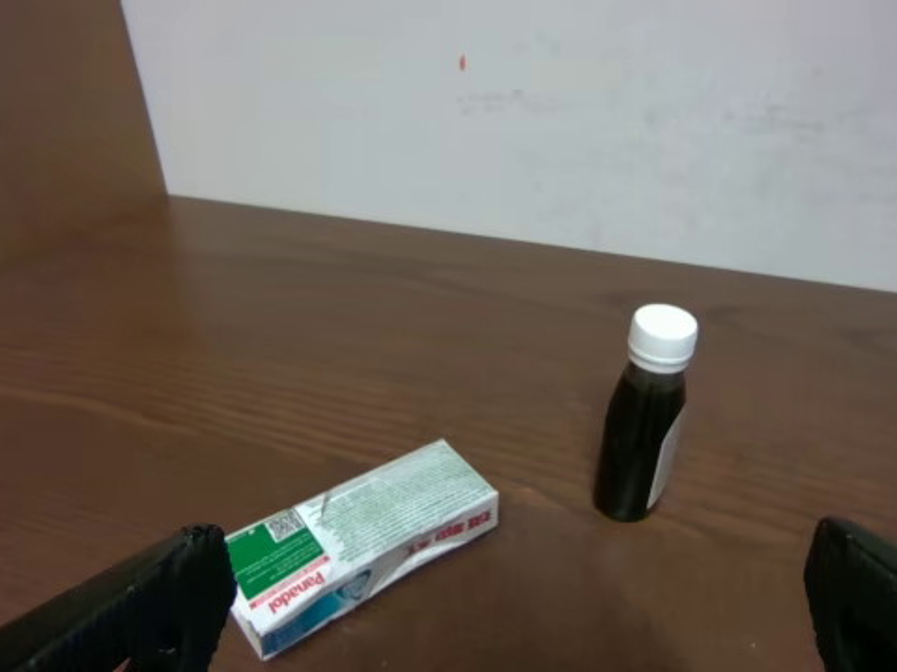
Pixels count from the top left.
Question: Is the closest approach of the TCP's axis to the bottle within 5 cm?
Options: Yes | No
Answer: No

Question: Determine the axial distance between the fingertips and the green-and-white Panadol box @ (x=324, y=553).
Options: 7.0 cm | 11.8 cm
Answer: 11.8 cm

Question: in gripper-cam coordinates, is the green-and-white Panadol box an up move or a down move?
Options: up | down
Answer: down

